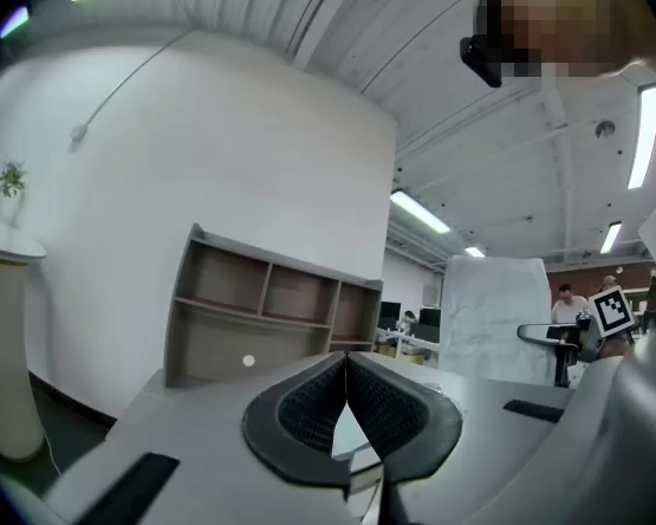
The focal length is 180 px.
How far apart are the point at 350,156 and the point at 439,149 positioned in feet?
4.154

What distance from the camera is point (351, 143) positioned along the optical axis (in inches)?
41.87

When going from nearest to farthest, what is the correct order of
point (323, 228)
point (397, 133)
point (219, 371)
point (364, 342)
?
point (219, 371) < point (364, 342) < point (323, 228) < point (397, 133)

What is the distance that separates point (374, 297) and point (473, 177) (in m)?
2.125

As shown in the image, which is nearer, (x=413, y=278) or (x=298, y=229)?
(x=298, y=229)

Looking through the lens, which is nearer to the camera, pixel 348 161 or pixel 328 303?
pixel 328 303

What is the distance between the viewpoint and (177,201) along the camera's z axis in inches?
24.54

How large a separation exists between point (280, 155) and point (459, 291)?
96.7 centimetres

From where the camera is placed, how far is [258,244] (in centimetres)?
76.8

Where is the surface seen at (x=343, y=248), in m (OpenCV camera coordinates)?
(0.083, -0.074, 0.959)

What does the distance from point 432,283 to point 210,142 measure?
5931 millimetres

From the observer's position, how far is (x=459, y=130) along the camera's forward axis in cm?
122.2

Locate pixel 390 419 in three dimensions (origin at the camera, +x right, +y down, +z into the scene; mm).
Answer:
(28, 73, 63)

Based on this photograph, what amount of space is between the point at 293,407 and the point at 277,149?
3.430ft

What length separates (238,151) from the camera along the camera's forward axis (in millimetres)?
751

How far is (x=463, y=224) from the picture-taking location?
268.5 centimetres

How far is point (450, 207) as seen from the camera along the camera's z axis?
2390 millimetres

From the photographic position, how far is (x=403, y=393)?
0.061 m

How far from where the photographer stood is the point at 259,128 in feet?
2.631

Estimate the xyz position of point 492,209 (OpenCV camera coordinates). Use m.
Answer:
(2.518, -0.835, 2.077)

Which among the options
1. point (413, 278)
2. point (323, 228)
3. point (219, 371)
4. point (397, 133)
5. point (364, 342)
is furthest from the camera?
point (413, 278)

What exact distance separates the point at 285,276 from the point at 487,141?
2.187m

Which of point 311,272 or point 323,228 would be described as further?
point 323,228
